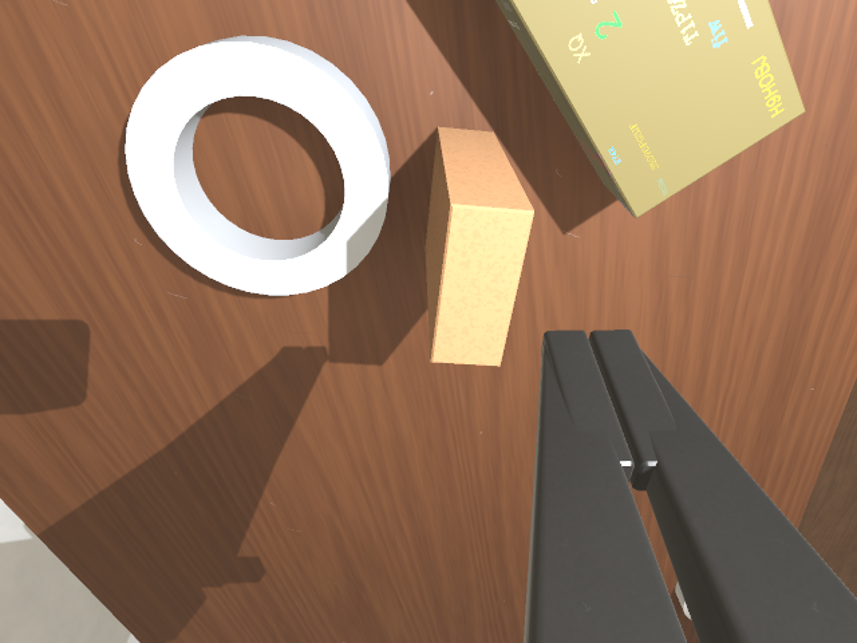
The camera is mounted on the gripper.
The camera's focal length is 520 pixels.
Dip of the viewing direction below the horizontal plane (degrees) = 56
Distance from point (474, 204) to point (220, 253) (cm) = 14.7
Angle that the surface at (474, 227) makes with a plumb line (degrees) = 90
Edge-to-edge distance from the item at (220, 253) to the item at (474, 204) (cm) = 2.1
